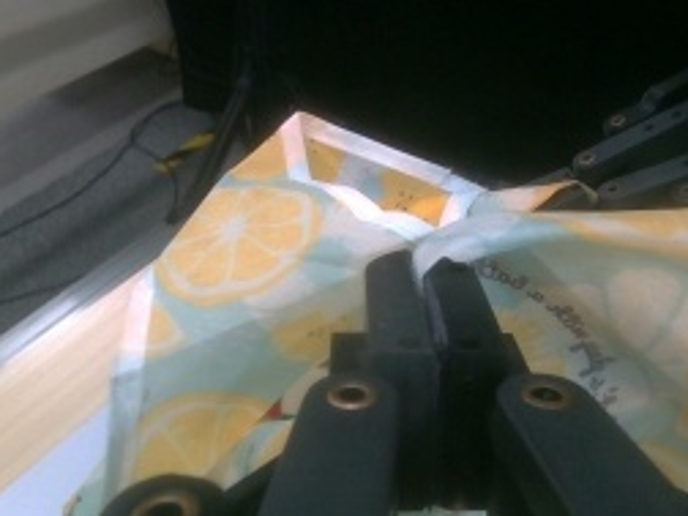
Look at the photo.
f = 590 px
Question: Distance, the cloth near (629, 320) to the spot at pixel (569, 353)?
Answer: 16 millimeters.

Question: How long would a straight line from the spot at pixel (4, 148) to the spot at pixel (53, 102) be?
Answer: 259 millimeters.

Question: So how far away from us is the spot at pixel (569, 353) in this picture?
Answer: 131 millimeters.

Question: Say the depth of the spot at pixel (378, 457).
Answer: 62 millimeters.

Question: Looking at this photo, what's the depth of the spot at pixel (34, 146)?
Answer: 1728 millimeters.

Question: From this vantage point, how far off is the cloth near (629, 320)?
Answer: 121 millimeters.

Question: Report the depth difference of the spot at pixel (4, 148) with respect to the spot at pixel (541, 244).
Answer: 1588 millimeters.

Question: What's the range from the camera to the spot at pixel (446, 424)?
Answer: 82 millimeters.

